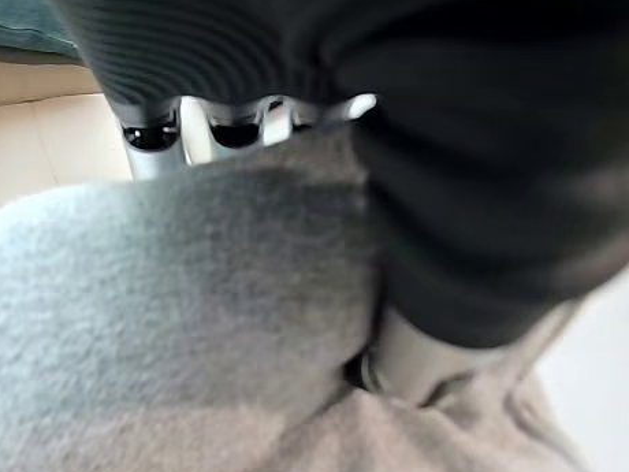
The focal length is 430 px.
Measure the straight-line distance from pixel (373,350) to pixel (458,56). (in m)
0.059 meters

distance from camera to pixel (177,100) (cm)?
11.6 centimeters

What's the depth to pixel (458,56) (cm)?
5.2 centimeters

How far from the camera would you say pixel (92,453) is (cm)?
7.4 centimeters

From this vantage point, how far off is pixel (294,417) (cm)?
8.9 centimeters

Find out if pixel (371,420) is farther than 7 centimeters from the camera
yes

